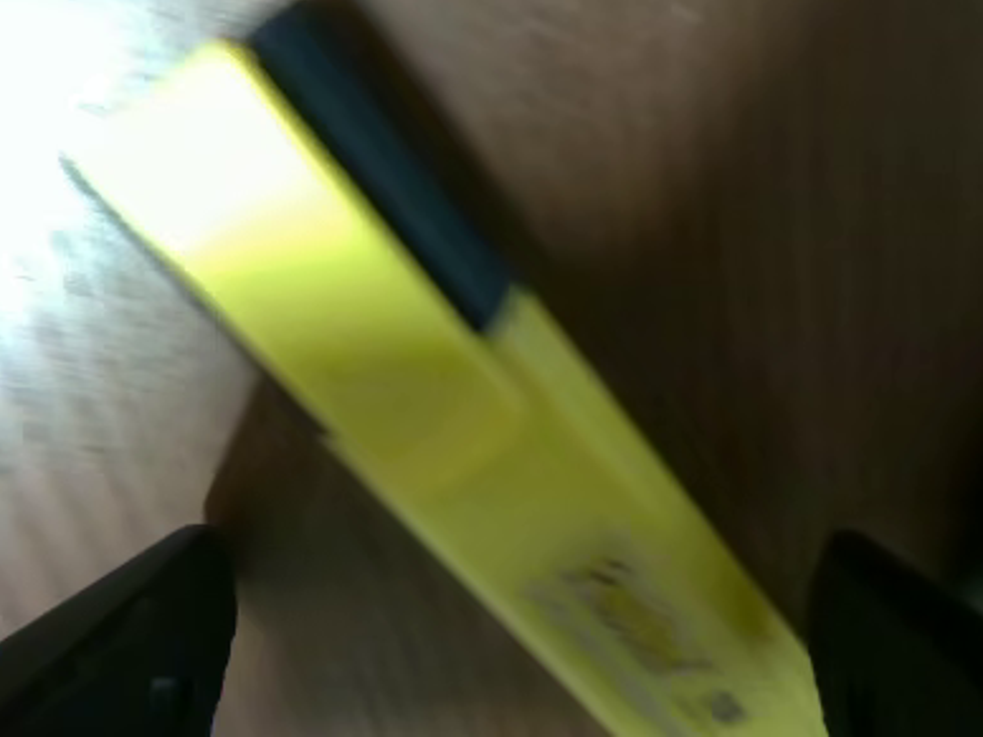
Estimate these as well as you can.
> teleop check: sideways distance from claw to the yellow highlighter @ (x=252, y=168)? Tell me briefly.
Should be 0.020 metres to the left.
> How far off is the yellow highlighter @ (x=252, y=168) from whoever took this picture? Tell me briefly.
I'd say 0.064 metres.
